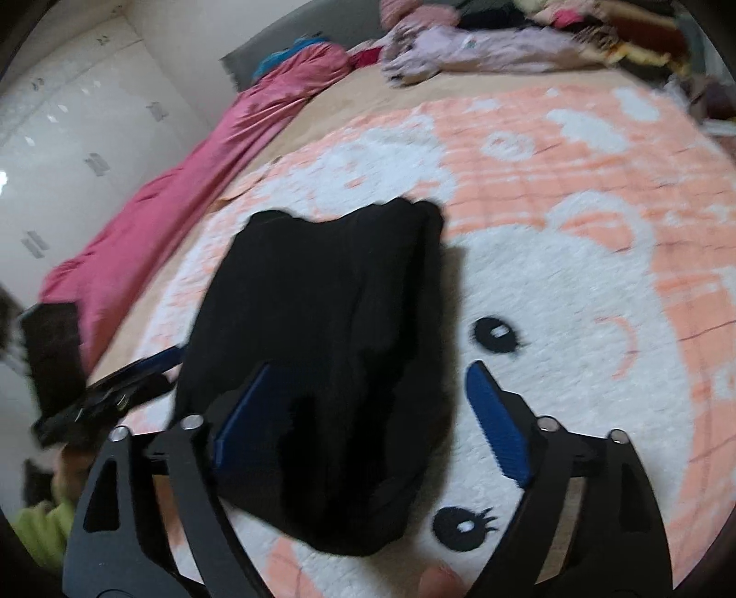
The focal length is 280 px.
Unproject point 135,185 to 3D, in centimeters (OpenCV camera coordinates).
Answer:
(-188.4, -88.1, 160.3)

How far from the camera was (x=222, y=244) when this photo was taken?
424 mm

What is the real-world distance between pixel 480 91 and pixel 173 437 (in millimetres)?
590

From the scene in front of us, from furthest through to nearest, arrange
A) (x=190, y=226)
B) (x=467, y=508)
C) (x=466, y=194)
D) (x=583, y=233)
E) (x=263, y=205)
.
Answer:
(x=190, y=226)
(x=263, y=205)
(x=466, y=194)
(x=583, y=233)
(x=467, y=508)

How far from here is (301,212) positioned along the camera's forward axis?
352 mm

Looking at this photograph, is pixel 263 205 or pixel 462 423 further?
pixel 263 205

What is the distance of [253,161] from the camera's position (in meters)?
0.73

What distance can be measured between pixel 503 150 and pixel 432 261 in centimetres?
19.9

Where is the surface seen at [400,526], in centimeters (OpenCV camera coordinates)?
(1.6, 11.3, 10.3)

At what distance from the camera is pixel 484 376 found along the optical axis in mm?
98

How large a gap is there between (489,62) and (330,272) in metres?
0.64

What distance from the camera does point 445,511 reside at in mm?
110

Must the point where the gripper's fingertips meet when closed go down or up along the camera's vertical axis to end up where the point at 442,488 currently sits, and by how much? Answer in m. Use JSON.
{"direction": "down", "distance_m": 0.065}

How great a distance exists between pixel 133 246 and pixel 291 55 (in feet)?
4.93

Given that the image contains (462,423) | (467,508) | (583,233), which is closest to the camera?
(467,508)

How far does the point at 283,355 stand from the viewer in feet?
0.52

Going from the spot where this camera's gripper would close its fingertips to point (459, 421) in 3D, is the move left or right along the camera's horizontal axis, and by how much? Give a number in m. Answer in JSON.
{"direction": "right", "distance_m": 0.049}

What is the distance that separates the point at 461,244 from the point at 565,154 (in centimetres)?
16.9

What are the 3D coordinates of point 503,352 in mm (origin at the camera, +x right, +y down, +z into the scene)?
(79, 34, 151)

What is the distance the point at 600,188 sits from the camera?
0.570 ft

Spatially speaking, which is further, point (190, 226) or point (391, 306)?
point (190, 226)

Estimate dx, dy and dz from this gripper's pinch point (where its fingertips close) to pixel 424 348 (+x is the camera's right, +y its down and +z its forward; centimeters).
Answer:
(2.8, -0.8, 1.4)

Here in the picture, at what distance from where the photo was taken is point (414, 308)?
15.1 centimetres

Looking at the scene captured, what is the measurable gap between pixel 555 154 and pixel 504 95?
232 mm

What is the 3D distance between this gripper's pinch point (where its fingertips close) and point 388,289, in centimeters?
4.4

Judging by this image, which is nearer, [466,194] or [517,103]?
[466,194]

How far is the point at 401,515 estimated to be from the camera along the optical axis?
0.343ft
